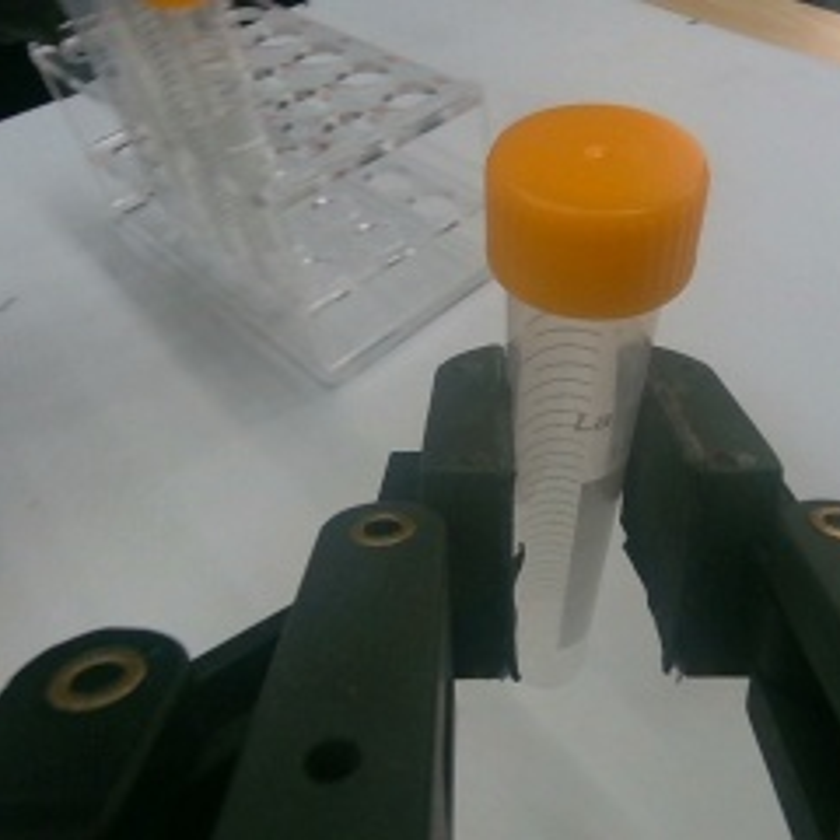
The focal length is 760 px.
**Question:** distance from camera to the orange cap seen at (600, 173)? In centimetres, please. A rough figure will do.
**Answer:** 6 centimeters

